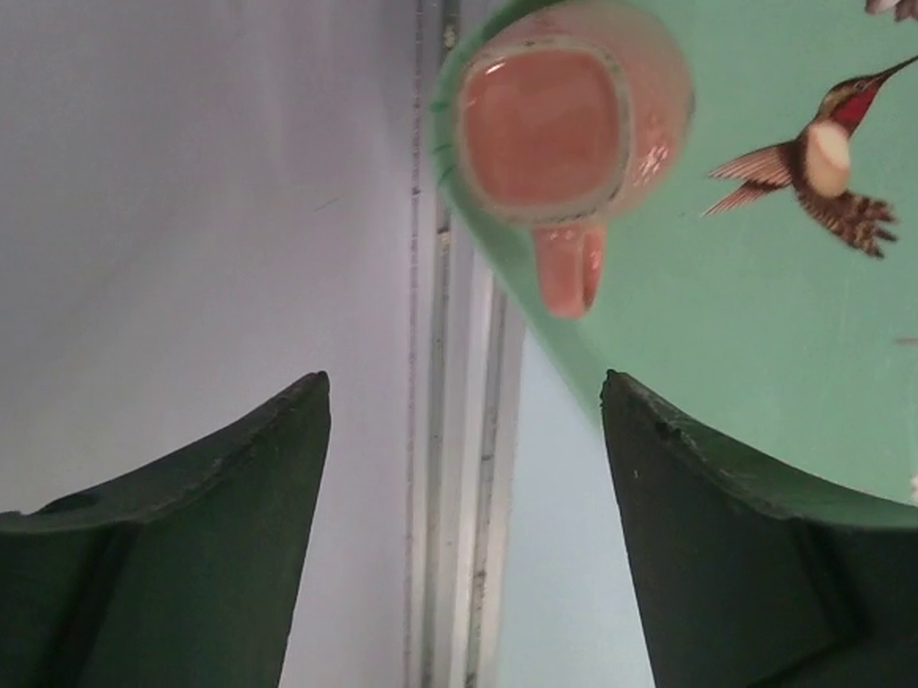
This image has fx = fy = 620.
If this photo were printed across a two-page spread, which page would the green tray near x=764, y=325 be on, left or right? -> right
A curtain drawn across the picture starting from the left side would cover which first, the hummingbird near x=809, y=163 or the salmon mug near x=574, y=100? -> the salmon mug
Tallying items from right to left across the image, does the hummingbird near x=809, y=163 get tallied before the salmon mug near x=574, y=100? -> yes
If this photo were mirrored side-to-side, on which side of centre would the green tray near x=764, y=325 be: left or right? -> left
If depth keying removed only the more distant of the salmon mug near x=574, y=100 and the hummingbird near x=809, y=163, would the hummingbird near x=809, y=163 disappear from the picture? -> yes
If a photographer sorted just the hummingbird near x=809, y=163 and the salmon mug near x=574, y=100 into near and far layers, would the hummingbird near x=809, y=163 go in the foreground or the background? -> the background
